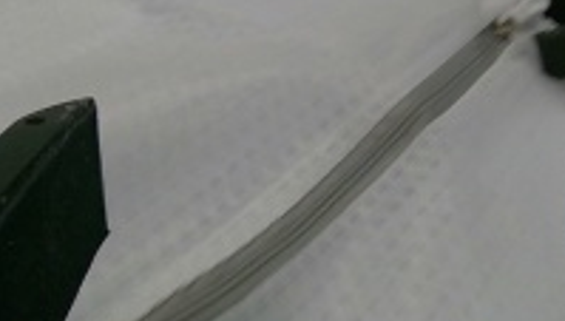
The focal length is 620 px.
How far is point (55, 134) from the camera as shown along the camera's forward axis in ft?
0.287

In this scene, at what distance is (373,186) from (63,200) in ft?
0.469

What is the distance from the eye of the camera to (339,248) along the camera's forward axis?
19.6 cm

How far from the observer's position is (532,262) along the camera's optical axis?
211 millimetres

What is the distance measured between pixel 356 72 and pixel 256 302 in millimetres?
114

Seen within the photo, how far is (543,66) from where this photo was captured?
286mm

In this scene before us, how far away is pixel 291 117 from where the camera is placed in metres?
0.226

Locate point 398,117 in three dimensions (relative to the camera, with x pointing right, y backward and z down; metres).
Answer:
(0.045, -0.241, -0.017)

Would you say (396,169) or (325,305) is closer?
(325,305)

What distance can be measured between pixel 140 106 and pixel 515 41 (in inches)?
7.35

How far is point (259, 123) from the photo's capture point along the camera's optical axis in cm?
22.0

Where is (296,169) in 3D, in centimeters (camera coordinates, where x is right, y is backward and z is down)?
(0.5, -21.1, 0.3)

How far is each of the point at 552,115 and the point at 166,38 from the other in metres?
0.166

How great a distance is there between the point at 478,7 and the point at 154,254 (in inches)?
8.47

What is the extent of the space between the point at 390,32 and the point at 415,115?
5.1cm

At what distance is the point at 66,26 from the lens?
0.749 ft

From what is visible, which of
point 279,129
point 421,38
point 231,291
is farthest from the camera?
point 421,38

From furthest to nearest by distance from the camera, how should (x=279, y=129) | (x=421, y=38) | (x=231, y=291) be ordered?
(x=421, y=38)
(x=279, y=129)
(x=231, y=291)

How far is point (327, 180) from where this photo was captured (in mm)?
212

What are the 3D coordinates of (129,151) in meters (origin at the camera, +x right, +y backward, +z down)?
(-0.049, -0.197, -0.003)

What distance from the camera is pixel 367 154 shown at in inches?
8.84

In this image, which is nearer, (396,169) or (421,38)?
(396,169)

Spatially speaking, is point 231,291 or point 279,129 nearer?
point 231,291
